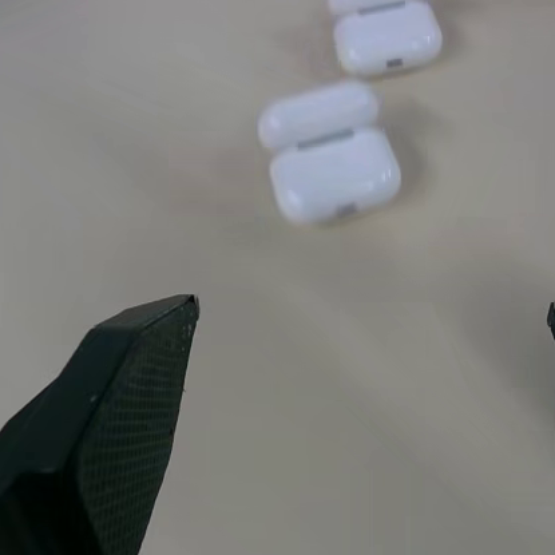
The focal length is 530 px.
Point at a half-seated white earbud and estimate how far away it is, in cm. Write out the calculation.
Location: (335, 167)
Opposite edges: (270, 171), (385, 136)
Span in the image = √((385 - 270)² + (171 - 136)²) = 120 px
True span ≈ 4.9 cm
Depth = focal length × true span / span in the image = 530 × 4.9 / 120 = 21.6 cm
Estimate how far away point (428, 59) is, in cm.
24.8
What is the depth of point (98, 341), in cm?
7.2
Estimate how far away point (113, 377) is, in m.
0.07
